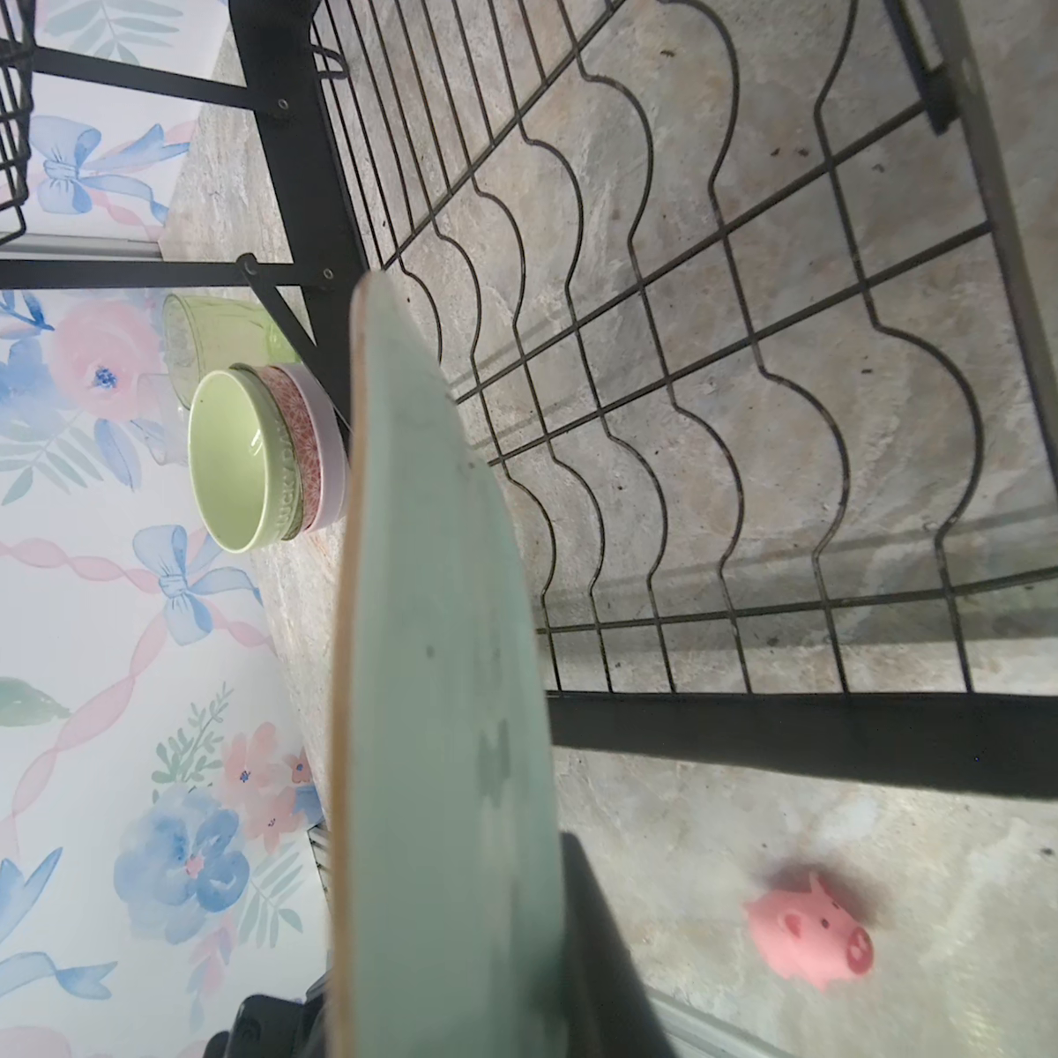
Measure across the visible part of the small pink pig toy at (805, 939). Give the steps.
True span ≈ 4.3 cm
Edges: (767, 964), (850, 911)
Span in pixels = √((850 − 767)² + (964 − 911)²) = 98 px
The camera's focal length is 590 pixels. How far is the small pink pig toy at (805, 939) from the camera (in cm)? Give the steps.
Depth = focal length × true span ÷ span in pixels = 590 × 4.3 ÷ 98 = 25.9 cm
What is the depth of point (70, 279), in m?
0.25
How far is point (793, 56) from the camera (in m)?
0.20
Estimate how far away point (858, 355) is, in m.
0.20
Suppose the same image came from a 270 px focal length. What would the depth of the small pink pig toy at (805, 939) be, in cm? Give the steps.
Depth = focal length × true span ÷ span in pixels = 270 × 4.3 ÷ 98 = 11.8 cm
